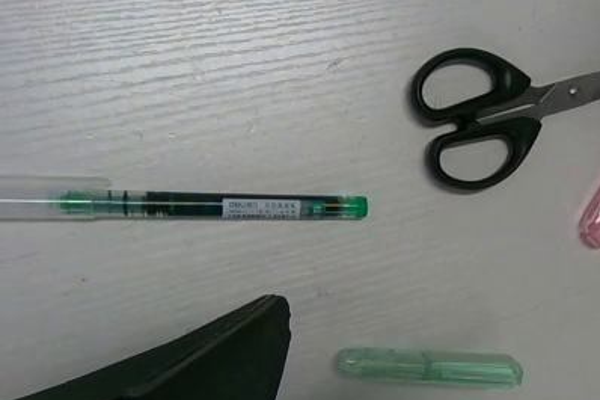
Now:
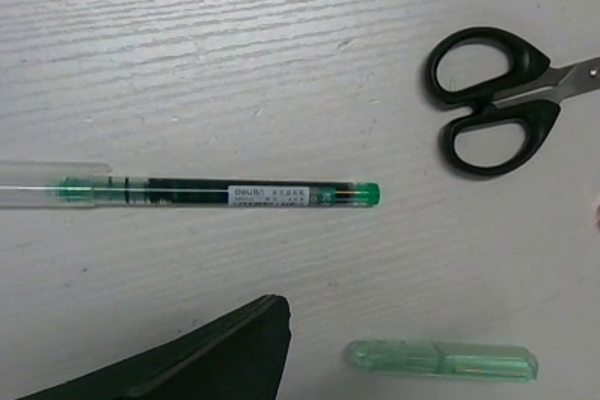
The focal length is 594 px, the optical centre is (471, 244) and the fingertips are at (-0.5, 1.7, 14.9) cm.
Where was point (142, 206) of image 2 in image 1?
[140, 218]
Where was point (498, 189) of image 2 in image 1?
[482, 202]
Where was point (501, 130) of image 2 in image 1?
[485, 146]
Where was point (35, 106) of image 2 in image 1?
[38, 123]
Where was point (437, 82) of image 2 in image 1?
[423, 100]
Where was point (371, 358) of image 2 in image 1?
[361, 365]
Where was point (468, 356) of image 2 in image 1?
[454, 363]
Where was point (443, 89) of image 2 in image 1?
[429, 107]
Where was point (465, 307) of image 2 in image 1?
[451, 316]
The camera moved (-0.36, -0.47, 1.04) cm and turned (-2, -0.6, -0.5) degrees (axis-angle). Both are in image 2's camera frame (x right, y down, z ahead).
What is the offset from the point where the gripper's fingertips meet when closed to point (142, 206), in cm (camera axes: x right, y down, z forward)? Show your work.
In image 1: (140, 218)
Lens distortion: small
With the camera's turn undone = (140, 218) rotated by (2, 0.6, 0.5) degrees = (148, 195)
Shift in y = 195 - 206 = -11 px
Pixels from centre = 195 - 244 = -49 px
Depth = (focal length * move down - pixels from centre * move ahead) / shift = (594 * (-0.47) - (-49) * 1.04) / (-11) = (-279.18 - (-50.96)) / (-11) = -228.22 / (-11) = 20.7 cm
Right of the camera = (x - centre x) * depth / focal length = (142 - 471) * 20.7 / 594 = -11.5 cm
Down from the camera = (y - centre y) * depth / focal length = (206 - 244) * 20.7 / 594 = -1.3 cm
From the fingertips = (right, down, depth) - fingertips = (-11.5, -1.3, 20.7) - (-0.5, 1.7, 14.9) = (-11.0, -3.0, 5.8) cm
Between the fingers? no
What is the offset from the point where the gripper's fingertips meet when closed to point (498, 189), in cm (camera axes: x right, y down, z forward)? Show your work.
In image 1: (482, 202)
Lens distortion: small
With the camera's turn undone = (482, 202) rotated by (2, 0.6, 0.5) degrees = (489, 181)
Shift in x = 489 - 498 = -9 px, too small to triangulate
Depth ≈ 27.5 cm
Right of the camera = (x - centre x) * depth / focal length = (498 - 471) * 27.5 / 594 = 1.2 cm
Down from the camera = (y - centre y) * depth / focal length = (189 - 244) * 27.5 / 594 = -2.5 cm
From the fingertips = (right, down, depth) - fingertips = (1.2, -2.5, 27.5) - (-0.5, 1.7, 14.9) = (1.7, -4.2, 12.6) cm
Between the fingers? no
